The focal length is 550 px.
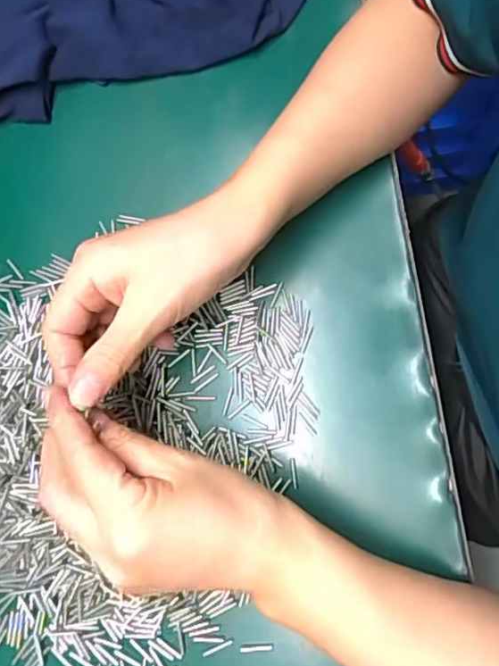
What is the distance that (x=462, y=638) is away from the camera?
0.868ft

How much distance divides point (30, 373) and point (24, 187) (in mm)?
128

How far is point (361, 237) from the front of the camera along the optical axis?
344 millimetres

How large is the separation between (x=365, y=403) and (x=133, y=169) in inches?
8.89

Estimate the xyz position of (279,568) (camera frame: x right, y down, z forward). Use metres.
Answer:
(0.017, 0.105, 0.263)

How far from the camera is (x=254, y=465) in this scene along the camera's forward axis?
339 millimetres

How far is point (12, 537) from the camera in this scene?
35.4 centimetres

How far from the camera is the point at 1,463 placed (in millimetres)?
353

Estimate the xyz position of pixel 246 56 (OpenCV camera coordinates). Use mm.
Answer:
(0, -195, 365)

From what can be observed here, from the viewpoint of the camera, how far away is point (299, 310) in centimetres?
34.6

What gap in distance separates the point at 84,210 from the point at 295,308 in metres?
0.16

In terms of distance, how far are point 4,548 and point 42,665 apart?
0.07 meters

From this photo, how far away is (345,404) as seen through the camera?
0.34 m

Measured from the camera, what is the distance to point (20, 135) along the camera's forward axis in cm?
39.2

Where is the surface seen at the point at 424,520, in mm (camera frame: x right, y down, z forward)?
(107, 109, 328)

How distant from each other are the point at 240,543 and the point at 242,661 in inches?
4.44

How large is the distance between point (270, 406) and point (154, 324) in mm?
100

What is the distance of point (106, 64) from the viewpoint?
14.63 inches
